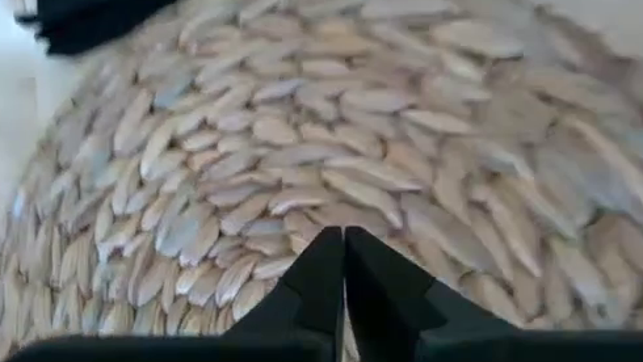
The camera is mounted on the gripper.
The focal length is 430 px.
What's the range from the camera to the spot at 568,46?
Approximately 17.7 cm
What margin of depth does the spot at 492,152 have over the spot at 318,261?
Approximately 9.4 cm
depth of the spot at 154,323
Approximately 21.0 cm
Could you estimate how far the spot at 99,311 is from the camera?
Approximately 22.1 cm
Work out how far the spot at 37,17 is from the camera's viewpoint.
Approximately 25.3 cm
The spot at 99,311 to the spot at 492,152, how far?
Approximately 20.8 cm
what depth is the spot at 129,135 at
Approximately 23.0 cm
